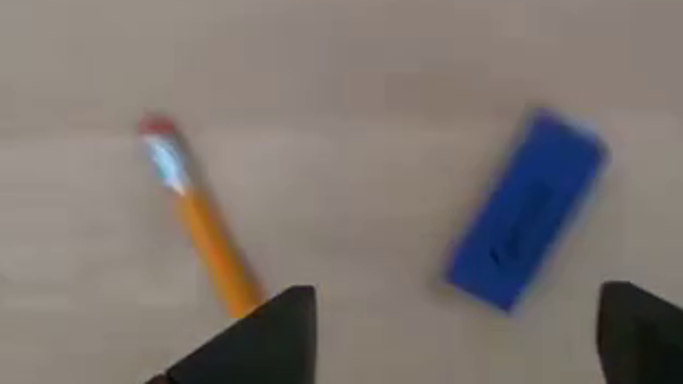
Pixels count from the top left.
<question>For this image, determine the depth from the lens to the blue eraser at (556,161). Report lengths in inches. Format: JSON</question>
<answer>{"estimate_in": 7.0}</answer>
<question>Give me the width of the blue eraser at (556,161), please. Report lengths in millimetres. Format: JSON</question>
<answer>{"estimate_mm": 20}</answer>
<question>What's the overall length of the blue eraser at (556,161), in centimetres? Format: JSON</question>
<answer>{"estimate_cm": 5.0}</answer>
